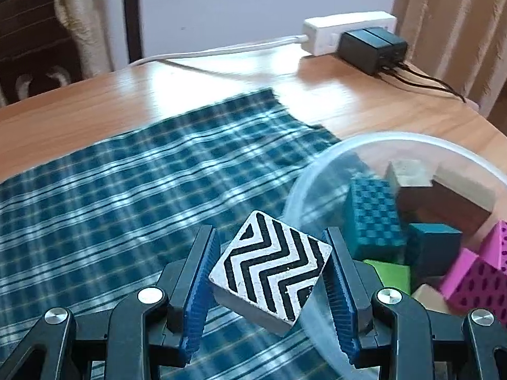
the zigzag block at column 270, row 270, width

Roughly 3.0 cm

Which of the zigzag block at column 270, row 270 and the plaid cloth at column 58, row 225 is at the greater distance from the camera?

The plaid cloth

